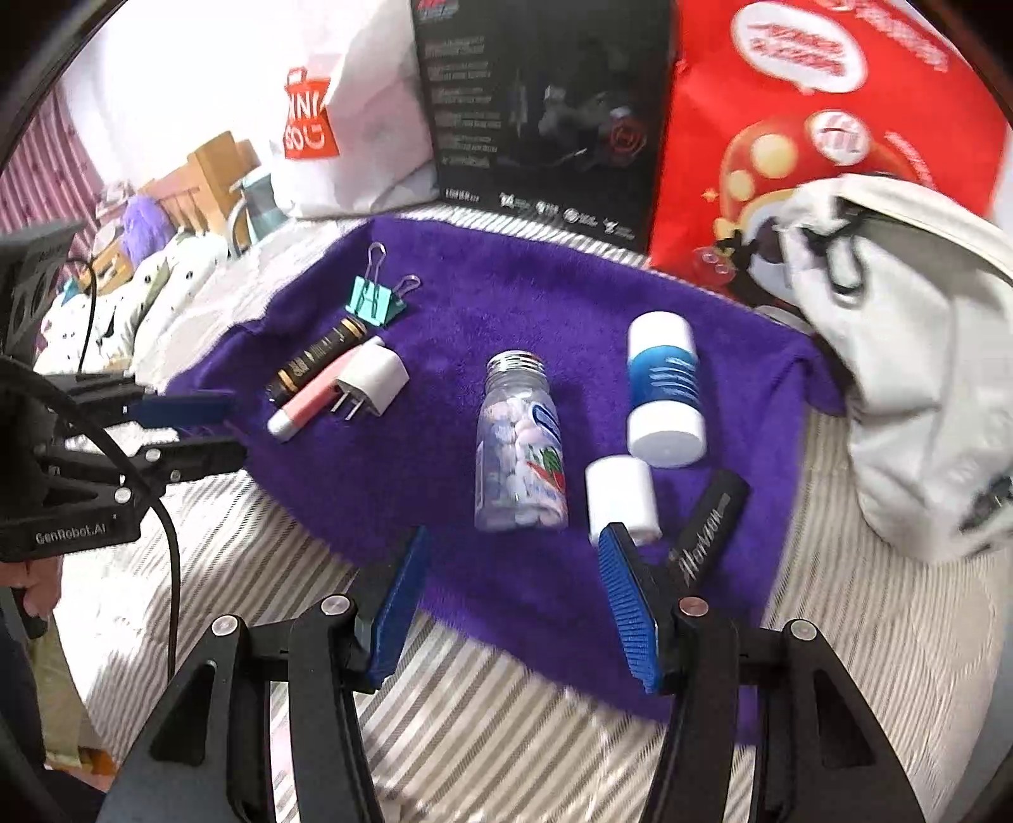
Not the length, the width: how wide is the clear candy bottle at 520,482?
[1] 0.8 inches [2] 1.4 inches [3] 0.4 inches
2
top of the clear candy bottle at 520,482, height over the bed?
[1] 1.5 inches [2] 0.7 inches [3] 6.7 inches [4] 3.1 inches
1
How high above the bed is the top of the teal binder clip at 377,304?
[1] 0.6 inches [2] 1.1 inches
2
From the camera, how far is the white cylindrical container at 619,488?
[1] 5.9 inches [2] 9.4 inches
1
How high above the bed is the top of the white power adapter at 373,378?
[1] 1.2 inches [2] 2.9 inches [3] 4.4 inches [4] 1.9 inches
1
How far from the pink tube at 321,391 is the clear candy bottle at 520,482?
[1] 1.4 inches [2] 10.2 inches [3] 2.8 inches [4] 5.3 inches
4
